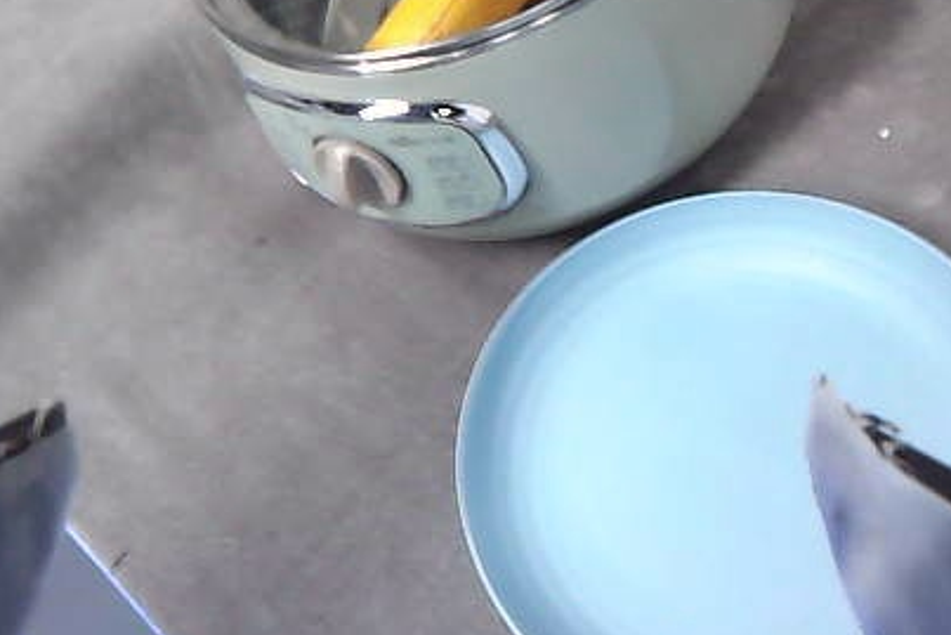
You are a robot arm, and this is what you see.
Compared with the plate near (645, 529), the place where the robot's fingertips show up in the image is higher.
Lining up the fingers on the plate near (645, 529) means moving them 7.0cm right and 16.6cm down.
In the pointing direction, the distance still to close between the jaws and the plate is 19.9cm.
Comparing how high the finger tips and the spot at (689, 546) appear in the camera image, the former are higher.
